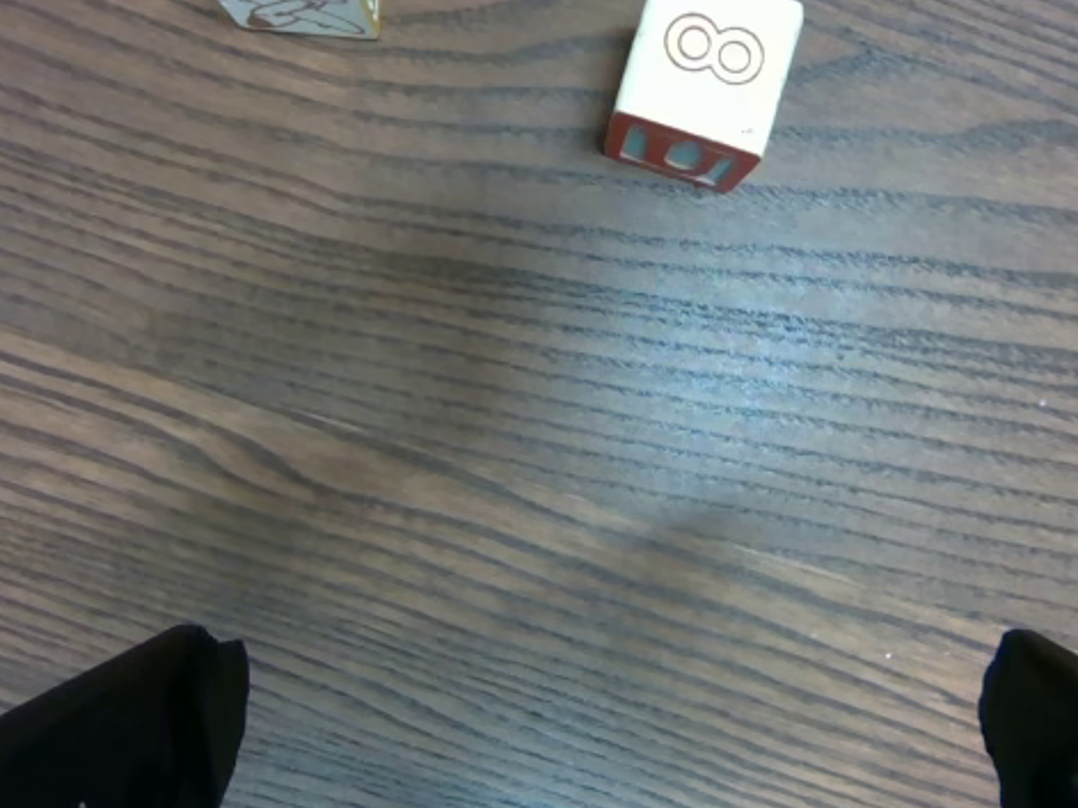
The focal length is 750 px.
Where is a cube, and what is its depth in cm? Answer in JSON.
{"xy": [712, 49], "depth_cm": 13.9}
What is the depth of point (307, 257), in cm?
16.7
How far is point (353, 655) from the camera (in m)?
0.171
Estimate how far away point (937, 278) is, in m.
0.174
